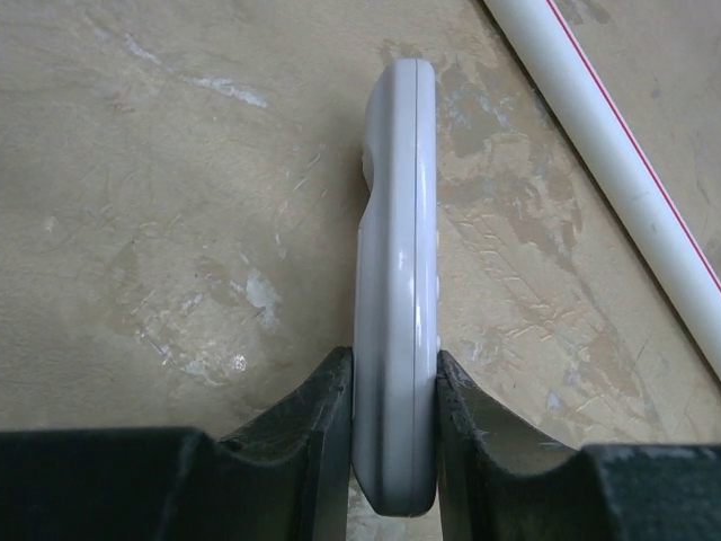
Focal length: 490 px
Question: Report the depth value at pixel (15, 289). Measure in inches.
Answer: 5.2 inches

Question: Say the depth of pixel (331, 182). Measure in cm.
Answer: 17.9 centimetres

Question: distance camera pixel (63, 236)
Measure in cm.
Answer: 14.0 centimetres

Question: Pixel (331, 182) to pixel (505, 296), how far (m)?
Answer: 0.088 metres

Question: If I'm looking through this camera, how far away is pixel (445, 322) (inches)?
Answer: 7.4 inches

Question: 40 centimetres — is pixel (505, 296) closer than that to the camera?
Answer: yes

